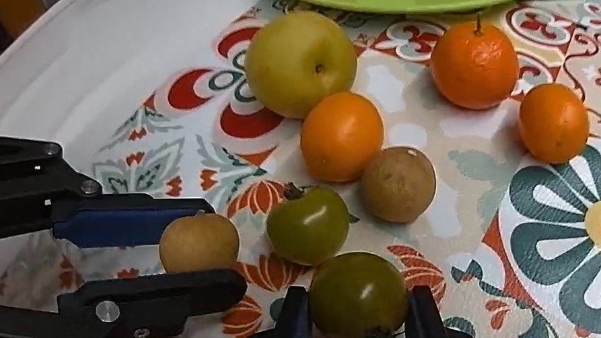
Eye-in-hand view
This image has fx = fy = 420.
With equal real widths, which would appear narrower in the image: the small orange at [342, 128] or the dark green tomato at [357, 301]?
The small orange
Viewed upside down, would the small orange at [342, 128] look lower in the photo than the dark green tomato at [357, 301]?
Yes
